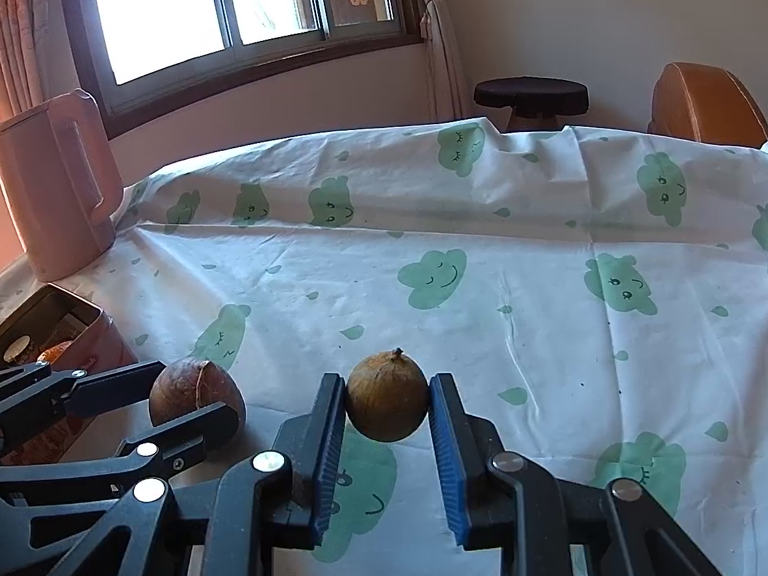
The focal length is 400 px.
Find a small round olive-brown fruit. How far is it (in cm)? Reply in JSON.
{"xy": [387, 402], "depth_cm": 11.0}
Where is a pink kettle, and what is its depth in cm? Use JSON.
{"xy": [54, 164], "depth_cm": 33.4}
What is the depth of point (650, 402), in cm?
15.2
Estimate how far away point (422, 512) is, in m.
0.138
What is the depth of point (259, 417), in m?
0.189
